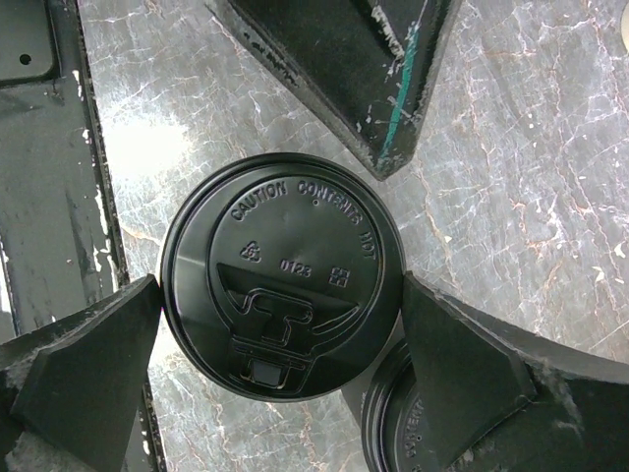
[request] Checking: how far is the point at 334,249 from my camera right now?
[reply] approximately 144 millimeters
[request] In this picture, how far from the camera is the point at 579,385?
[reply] approximately 63 millimeters
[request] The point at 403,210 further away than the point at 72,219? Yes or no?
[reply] yes
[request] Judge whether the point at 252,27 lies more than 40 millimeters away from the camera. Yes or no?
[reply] yes
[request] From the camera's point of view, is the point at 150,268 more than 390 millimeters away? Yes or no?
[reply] no
